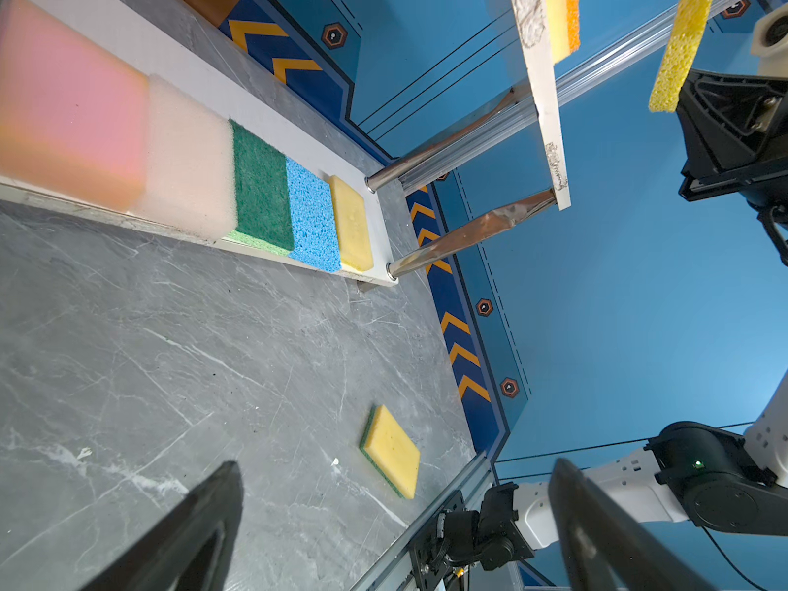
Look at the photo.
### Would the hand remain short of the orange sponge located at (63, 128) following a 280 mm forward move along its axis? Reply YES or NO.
NO.

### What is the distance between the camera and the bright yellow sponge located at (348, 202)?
471 mm.

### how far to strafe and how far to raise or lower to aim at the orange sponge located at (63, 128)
Left by 192 mm; up by 80 mm.

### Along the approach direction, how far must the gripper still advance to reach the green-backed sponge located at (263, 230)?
246 mm.

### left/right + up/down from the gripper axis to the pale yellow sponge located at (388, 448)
Left by 9 mm; down by 314 mm.

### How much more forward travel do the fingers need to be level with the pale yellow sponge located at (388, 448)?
268 mm.

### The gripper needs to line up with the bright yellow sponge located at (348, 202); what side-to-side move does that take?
Left by 64 mm.

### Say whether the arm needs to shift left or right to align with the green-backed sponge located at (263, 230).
Left.

